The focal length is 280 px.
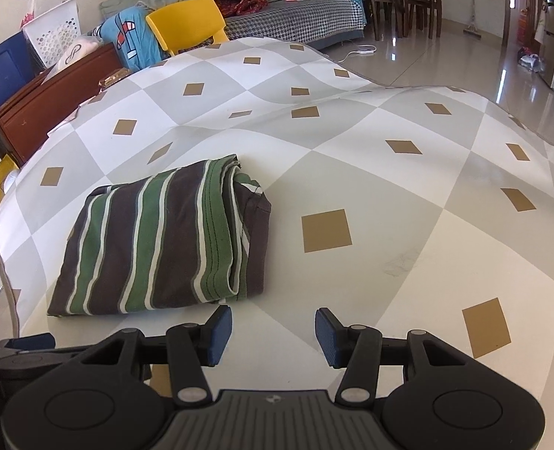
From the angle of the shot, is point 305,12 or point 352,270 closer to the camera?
point 352,270

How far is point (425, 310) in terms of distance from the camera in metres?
0.191

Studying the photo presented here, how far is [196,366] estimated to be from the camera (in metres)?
0.066

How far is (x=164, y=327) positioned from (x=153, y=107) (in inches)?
20.81

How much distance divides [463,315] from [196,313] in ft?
0.736

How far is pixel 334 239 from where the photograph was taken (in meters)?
0.250

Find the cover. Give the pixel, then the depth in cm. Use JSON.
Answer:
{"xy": [382, 176], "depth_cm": 29.5}

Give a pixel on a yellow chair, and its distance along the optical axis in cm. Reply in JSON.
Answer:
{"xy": [185, 27], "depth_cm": 70.4}

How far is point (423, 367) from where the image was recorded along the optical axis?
62 mm

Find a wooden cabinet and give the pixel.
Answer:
(47, 105)

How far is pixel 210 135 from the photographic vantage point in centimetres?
42.4

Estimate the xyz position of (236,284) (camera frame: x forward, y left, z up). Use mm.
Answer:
(205, 30, -45)

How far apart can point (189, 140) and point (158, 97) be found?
0.246 m

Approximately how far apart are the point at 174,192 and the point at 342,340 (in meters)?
0.237

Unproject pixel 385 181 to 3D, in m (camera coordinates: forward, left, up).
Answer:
(0.289, -0.120, 0.050)

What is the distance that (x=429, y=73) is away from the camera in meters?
1.312

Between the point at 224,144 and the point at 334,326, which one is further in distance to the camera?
the point at 224,144

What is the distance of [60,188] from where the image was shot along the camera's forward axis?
41.7 centimetres

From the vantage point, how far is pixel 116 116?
514 millimetres

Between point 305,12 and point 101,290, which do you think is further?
point 305,12
